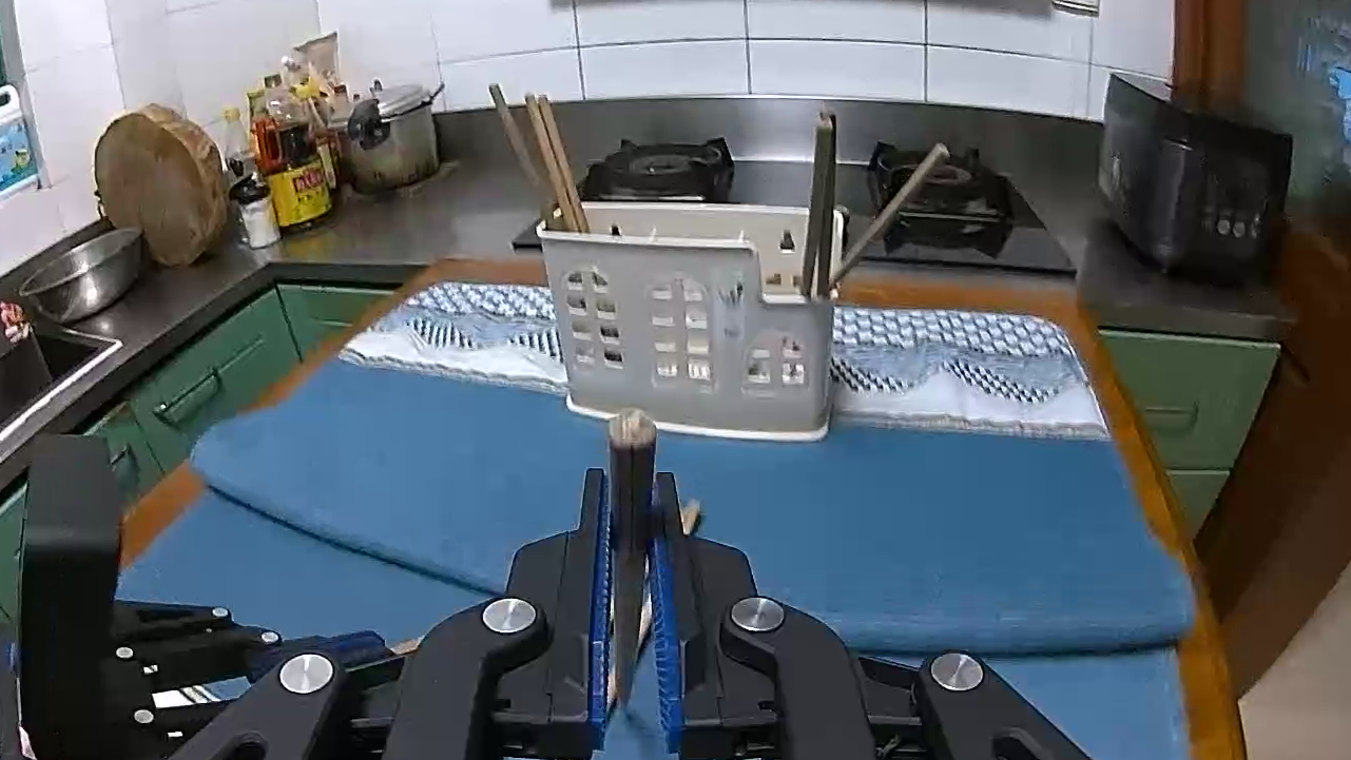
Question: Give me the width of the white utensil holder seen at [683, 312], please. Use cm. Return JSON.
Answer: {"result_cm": 18}

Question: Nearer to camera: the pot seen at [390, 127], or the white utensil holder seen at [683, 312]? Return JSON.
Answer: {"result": "white utensil holder"}

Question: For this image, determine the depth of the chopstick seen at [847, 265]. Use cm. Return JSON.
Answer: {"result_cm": 37}

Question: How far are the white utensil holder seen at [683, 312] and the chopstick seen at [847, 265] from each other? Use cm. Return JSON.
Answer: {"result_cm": 11}

